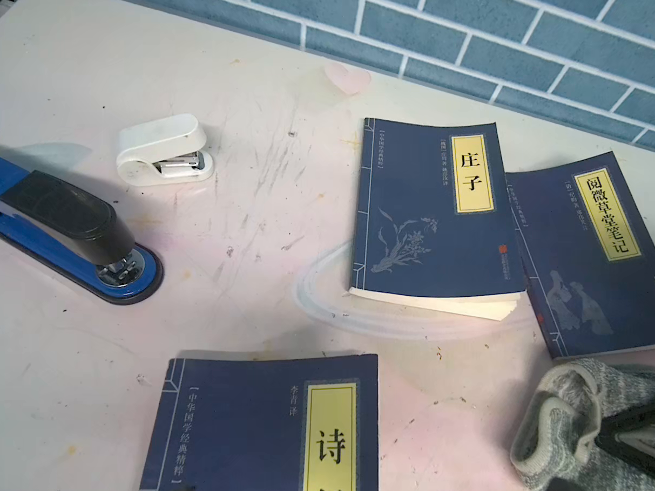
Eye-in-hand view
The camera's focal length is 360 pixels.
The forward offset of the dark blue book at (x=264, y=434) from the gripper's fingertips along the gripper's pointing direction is 8.7cm.
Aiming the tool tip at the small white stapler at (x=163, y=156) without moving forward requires 15.3cm left and 4.6cm up.
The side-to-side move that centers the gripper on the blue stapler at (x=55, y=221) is 17.1cm left.
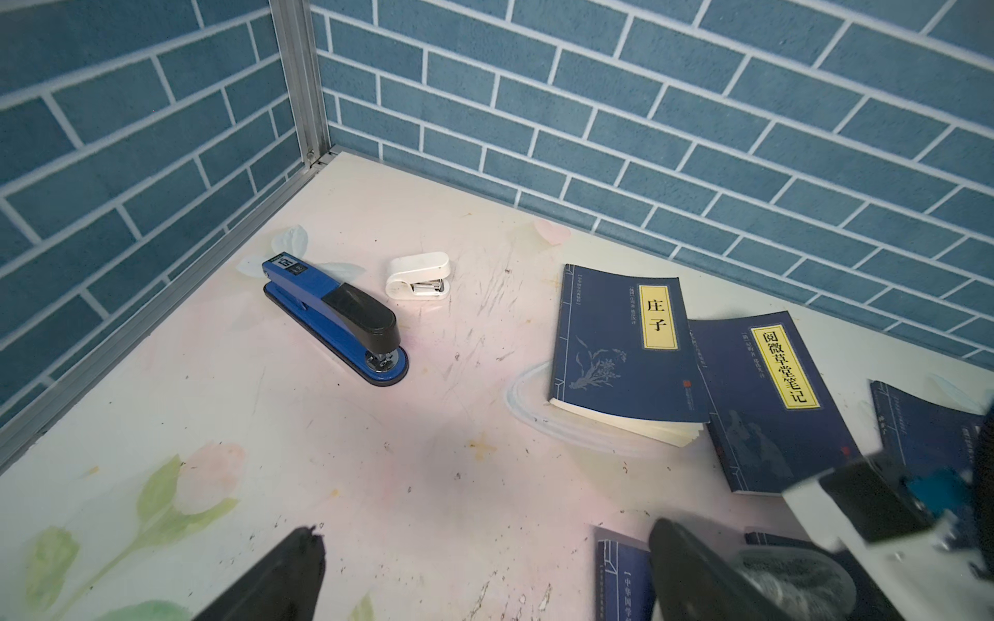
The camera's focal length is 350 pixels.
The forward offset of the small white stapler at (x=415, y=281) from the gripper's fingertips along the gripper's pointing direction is 26.5cm.
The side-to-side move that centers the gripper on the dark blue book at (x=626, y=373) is 13.3cm right.
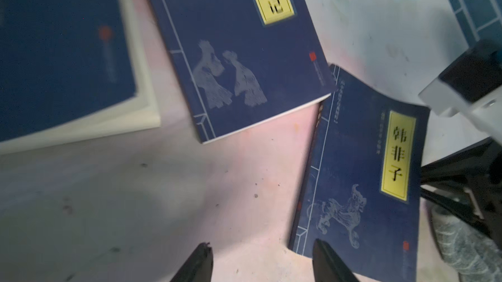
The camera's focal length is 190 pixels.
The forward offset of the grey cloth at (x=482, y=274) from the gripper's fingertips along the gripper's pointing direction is 6.8cm.
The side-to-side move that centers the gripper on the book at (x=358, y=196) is 9.3cm right.
